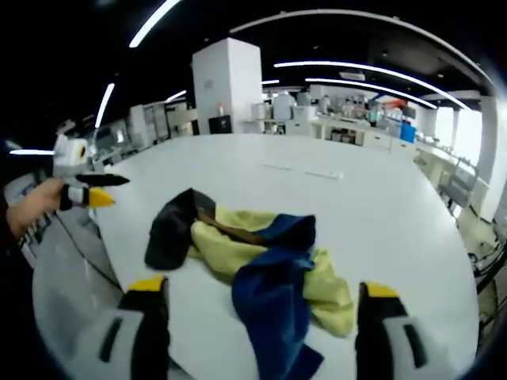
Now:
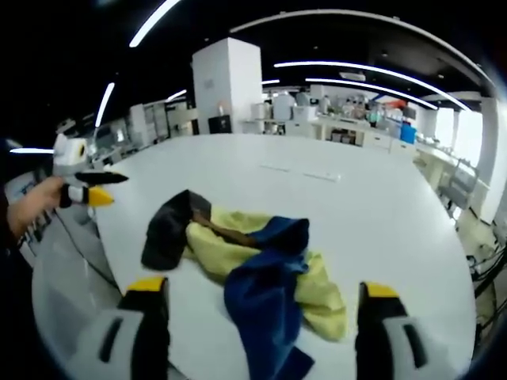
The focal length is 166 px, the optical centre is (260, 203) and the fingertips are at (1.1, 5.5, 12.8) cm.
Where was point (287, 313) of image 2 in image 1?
[296, 310]
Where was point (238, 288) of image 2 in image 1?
[246, 286]
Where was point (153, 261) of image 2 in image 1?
[156, 261]
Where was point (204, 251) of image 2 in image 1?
[210, 249]
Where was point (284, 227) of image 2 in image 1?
[290, 224]
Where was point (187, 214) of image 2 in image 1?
[191, 212]
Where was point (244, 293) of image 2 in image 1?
[252, 291]
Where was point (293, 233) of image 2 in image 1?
[300, 229]
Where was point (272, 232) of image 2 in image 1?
[278, 229]
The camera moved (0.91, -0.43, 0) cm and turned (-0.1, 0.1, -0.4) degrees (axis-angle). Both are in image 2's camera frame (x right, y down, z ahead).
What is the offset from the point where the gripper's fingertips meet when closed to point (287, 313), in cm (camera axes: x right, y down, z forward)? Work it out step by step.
Same point in image 1: (296, 310)
Lens distortion: too large to triangulate
Depth ≈ 16.2 cm
Right of the camera ≈ 3.1 cm
Down from the camera ≈ 13.0 cm
From the fingertips = (right, down, depth) − fingertips = (3.1, 13.0, 16.2) − (1.1, 5.5, 12.8) = (2.0, 7.5, 3.4) cm
Would closing now pinch that exact spot? no
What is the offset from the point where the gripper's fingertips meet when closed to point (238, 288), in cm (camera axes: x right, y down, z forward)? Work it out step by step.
Same point in image 1: (246, 286)
Lens distortion: small
Without the rotation = (246, 286) rotated by (0.1, -0.1, 0.4) degrees = (245, 286)
Parallax in x = 245 − 238 = 7 px, too small to triangulate
Depth ≈ 18.4 cm
Right of the camera ≈ -2.7 cm
Down from the camera ≈ 10.5 cm
From the fingertips = (right, down, depth) − fingertips = (-2.7, 10.5, 18.4) − (1.1, 5.5, 12.8) = (-3.8, 5.0, 5.6) cm
Would closing now pinch that exact spot? no
